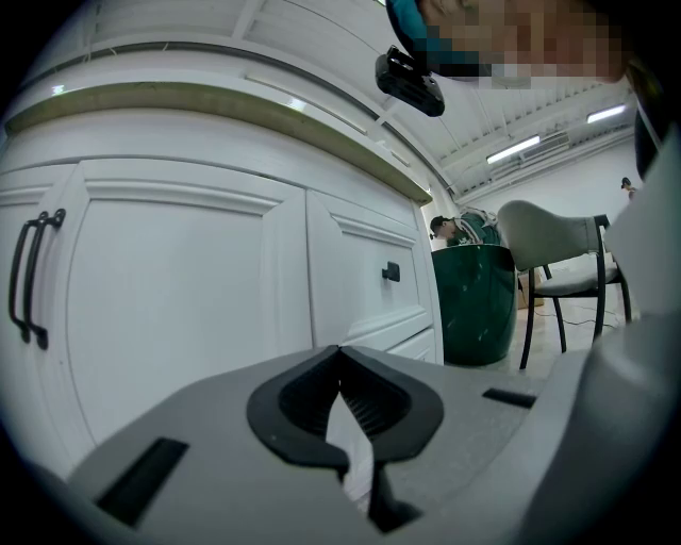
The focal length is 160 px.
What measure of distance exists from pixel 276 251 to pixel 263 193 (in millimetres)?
69

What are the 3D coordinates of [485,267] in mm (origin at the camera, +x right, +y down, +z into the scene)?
(701, -13, 622)

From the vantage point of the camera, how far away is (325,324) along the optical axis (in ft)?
0.56

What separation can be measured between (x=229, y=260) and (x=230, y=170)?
0.10 meters

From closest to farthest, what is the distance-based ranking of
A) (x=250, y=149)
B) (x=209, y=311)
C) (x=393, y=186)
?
1. (x=209, y=311)
2. (x=250, y=149)
3. (x=393, y=186)

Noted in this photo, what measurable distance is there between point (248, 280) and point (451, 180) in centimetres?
445.0

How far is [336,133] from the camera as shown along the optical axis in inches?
8.05

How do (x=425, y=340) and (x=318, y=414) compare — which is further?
(x=425, y=340)

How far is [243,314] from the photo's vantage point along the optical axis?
130 millimetres

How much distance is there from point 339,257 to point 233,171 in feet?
0.53

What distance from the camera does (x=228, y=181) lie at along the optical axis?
13.6cm

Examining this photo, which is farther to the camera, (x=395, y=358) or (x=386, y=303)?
(x=386, y=303)

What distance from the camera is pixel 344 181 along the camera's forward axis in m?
0.24

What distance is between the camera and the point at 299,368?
0.246 ft

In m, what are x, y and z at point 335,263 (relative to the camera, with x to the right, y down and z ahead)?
(-0.006, -0.009, 0.198)

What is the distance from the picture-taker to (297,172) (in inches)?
7.53

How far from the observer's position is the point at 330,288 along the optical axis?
186 millimetres
